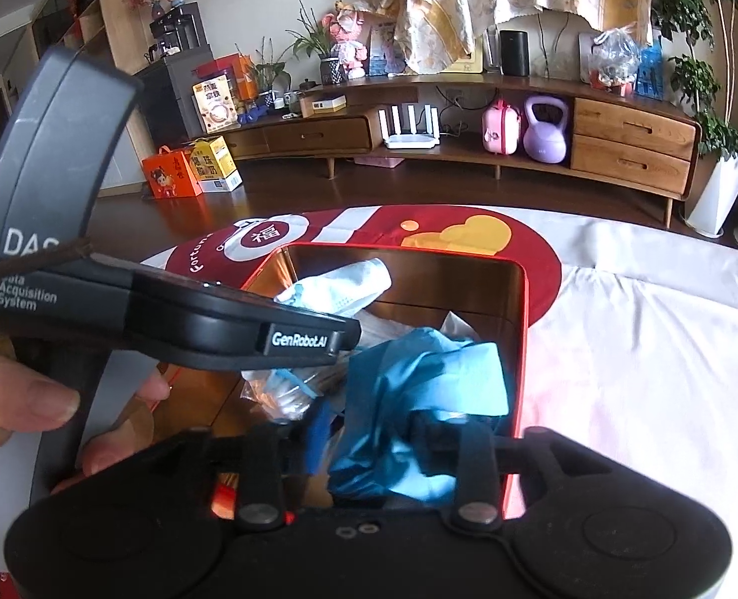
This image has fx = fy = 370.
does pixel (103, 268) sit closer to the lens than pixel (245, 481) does no
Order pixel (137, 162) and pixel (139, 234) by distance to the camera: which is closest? pixel (139, 234)
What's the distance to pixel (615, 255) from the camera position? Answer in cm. 31 centimetres
